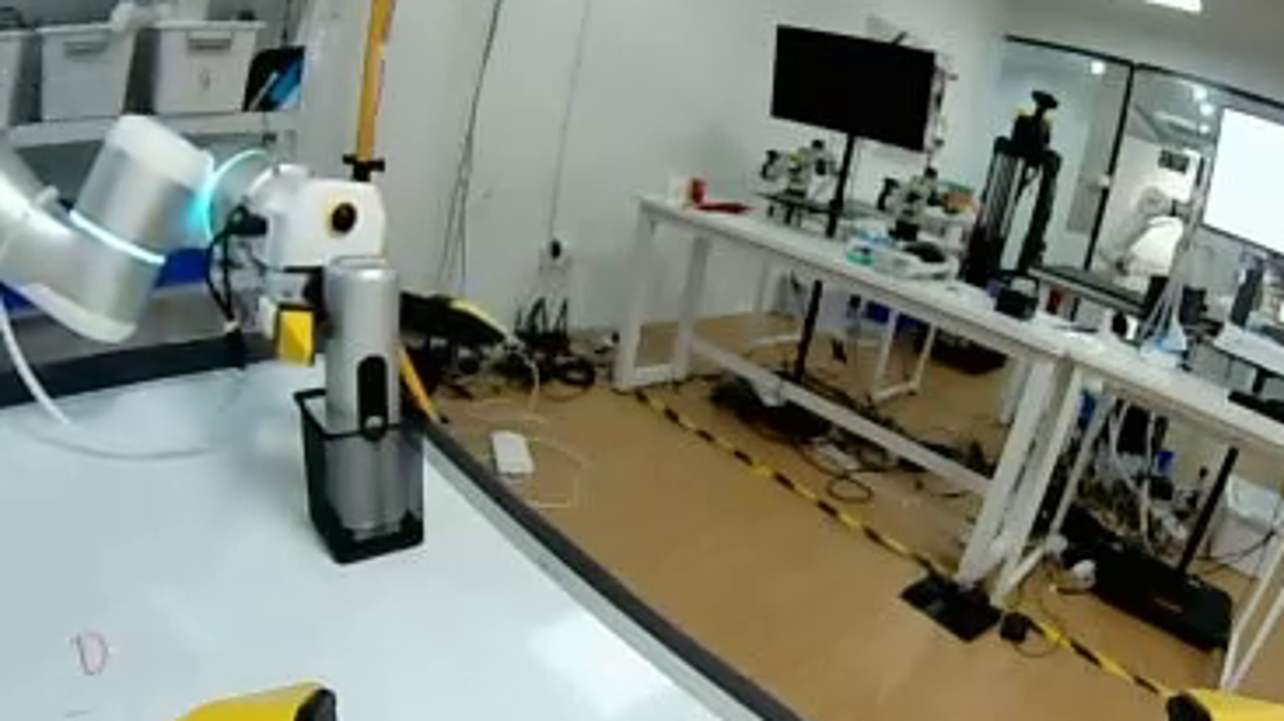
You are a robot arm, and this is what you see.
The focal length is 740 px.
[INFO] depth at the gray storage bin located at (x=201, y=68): 126.6cm
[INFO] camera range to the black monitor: 237.3cm
